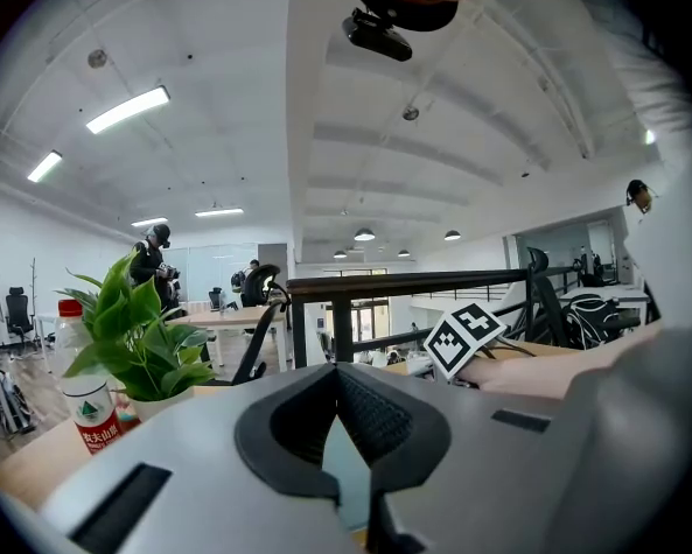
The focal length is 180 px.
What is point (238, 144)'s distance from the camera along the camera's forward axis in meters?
2.594

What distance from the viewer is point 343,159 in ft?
11.768

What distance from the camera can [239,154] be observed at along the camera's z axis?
9.439 feet

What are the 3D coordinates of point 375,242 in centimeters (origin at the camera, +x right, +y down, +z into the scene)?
(147.7, -177.0, 876.2)

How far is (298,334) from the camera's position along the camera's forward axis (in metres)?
0.550

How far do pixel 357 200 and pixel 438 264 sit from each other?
465.7 centimetres

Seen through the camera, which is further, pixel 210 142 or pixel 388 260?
pixel 388 260

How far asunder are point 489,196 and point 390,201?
3.548 m

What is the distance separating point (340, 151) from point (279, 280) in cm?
404.5

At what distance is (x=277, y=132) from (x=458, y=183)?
5043mm

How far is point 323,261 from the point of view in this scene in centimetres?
811.1

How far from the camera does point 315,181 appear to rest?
4328mm

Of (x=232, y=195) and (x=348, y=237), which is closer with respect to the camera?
(x=232, y=195)

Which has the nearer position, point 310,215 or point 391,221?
point 310,215

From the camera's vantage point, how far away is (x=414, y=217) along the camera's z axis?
22.100 feet

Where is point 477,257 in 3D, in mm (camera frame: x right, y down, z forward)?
(4878, -747, 5716)

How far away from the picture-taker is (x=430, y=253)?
7950mm

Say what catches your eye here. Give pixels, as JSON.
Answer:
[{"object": "potted green plant", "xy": [138, 332]}, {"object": "red-labelled bottle", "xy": [85, 392]}]
